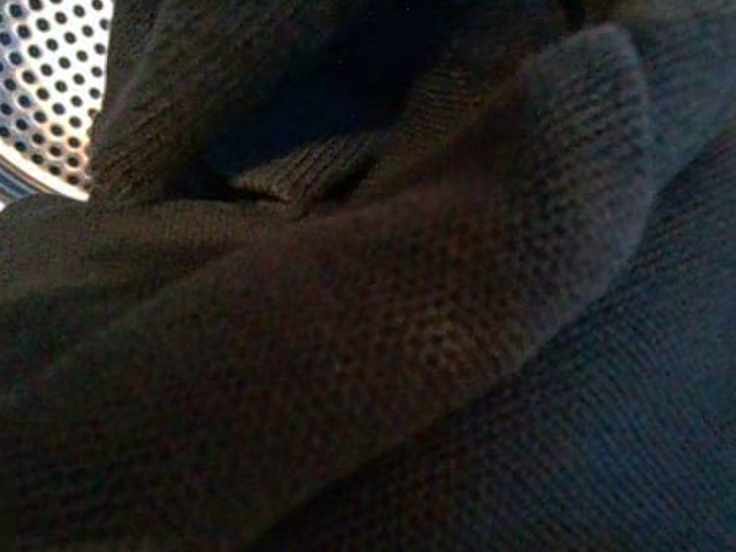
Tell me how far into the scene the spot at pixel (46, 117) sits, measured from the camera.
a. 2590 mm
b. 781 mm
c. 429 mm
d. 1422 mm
c
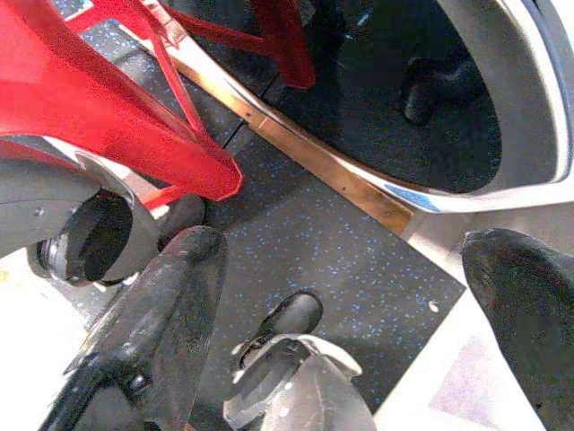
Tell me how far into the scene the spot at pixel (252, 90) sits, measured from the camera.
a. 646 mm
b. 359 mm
a
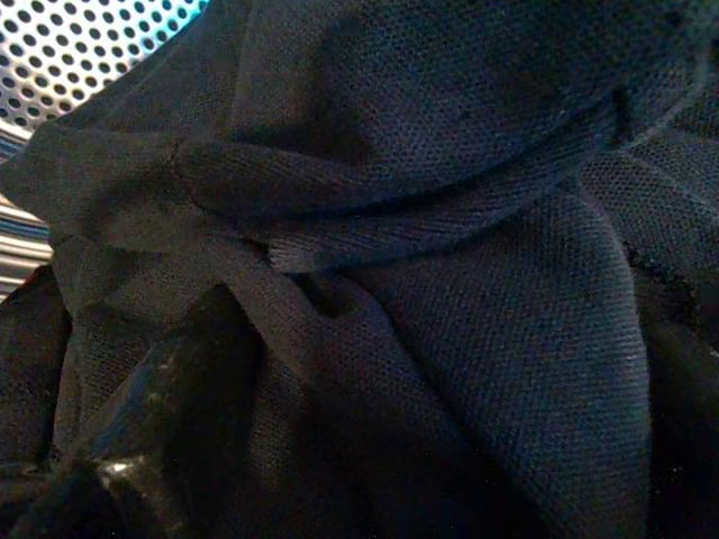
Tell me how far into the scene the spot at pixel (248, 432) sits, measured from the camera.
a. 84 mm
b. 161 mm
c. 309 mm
a
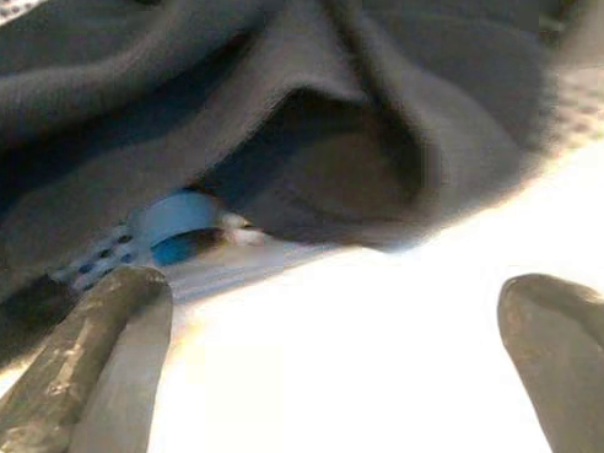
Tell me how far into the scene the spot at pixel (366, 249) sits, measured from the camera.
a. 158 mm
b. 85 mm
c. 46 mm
a
